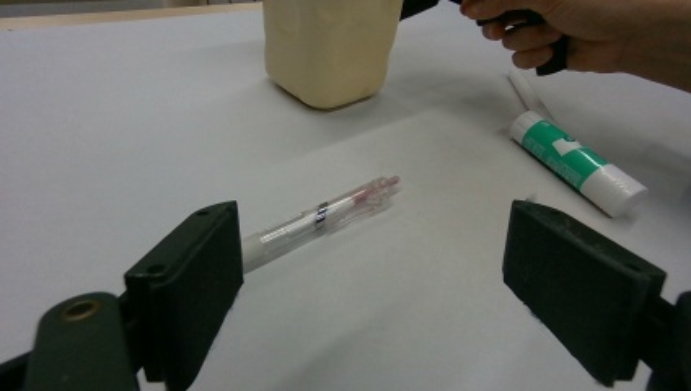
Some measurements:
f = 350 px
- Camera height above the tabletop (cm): 14.3
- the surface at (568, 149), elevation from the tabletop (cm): 2.3
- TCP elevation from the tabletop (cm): 6.4
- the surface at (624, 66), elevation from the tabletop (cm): 6.8
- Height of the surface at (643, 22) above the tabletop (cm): 9.8
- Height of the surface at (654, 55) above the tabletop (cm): 8.1
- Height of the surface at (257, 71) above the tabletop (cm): 0.0
